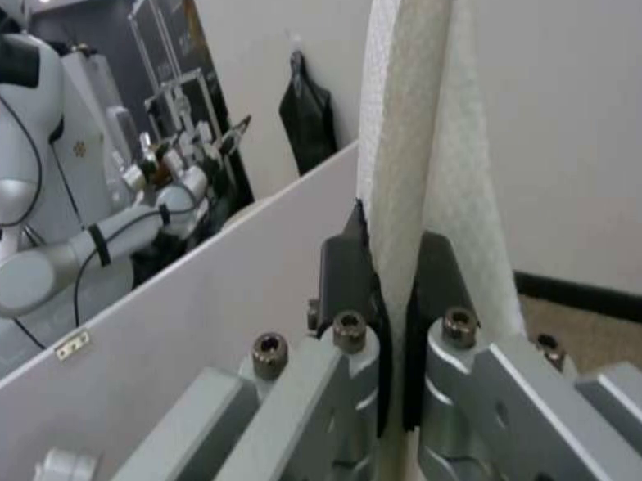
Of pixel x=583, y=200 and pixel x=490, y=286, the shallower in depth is pixel x=490, y=286.
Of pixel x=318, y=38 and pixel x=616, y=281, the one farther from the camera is pixel x=318, y=38.
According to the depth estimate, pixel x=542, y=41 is 75.2 centimeters from the camera.
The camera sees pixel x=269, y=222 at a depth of 81.8 centimeters.
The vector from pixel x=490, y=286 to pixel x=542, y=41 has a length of 78.5 centimeters.
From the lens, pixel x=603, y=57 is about 68.0 centimeters away.
